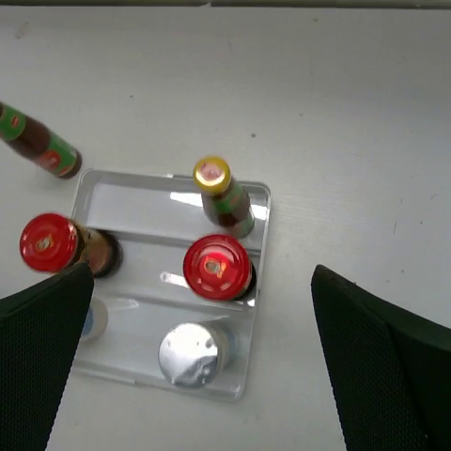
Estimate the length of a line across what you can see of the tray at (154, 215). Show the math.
True size: about 28.0 cm
Endpoints: (151, 384), (175, 175)
Size in pixels = sqrt((175 - 151)^2 + (384 - 175)^2) = 210 px
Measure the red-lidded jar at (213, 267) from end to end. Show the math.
True size: about 6.8 cm
Endpoints: (183, 267), (253, 267)
Size in pixels = 253 - 183 = 70 px
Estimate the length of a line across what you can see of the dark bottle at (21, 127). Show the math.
True size: about 4.4 cm
Endpoints: (10, 147), (28, 117)
Size in pixels = sqrt((28 - 10)^2 + (147 - 117)^2) = 35 px
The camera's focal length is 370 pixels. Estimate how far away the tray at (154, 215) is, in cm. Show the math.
Depth = focal length * true size / size in pixels = 370 * 28.0 / 210 = 49.3 cm
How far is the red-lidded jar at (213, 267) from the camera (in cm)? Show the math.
Depth = focal length * true size / size in pixels = 370 * 6.8 / 70 = 35.9 cm
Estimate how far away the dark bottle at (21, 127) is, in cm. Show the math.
Depth = focal length * true size / size in pixels = 370 * 4.4 / 35 = 46.5 cm
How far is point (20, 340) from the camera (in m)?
0.096
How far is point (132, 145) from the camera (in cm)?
56.3
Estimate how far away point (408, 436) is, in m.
0.077
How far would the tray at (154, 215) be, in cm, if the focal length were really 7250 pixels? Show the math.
Depth = focal length * true size / size in pixels = 7250 * 28.0 / 210 = 966.7 cm
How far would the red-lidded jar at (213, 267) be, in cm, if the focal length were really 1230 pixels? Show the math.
Depth = focal length * true size / size in pixels = 1230 * 6.8 / 70 = 119.5 cm
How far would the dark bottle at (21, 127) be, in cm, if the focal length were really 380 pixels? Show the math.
Depth = focal length * true size / size in pixels = 380 * 4.4 / 35 = 47.8 cm
